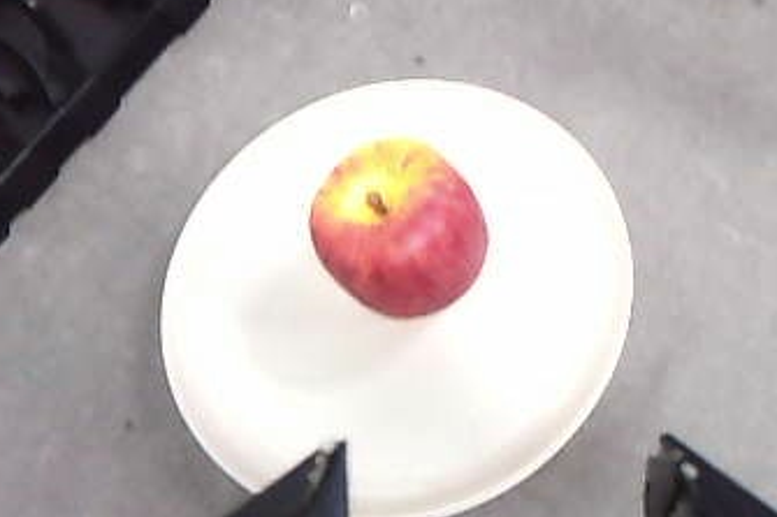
the plate near (448, 404) left/right of gripper - left
the plate near (448, 404) forward separation from the gripper tips along the gripper's pointing direction - 11 in
the apple fingertip range - 11 in
